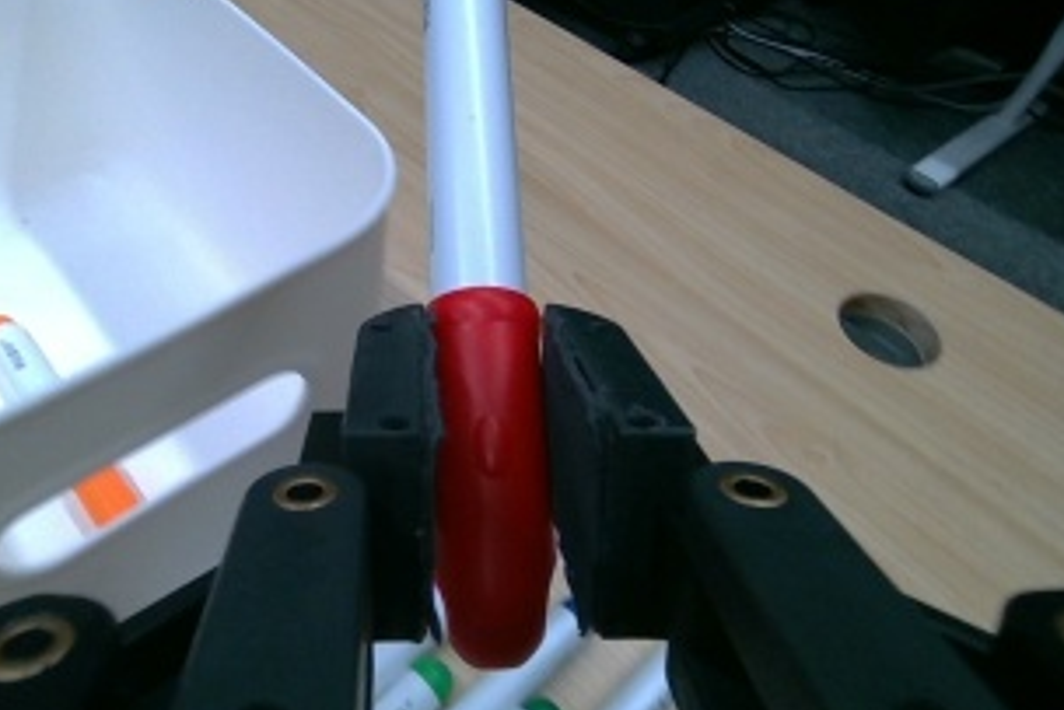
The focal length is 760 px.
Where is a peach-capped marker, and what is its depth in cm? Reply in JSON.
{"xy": [19, 368], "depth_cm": 30.2}
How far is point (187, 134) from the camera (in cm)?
33.0
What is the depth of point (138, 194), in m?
0.385
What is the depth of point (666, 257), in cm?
40.1
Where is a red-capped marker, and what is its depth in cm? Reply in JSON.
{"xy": [491, 512], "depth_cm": 8.9}
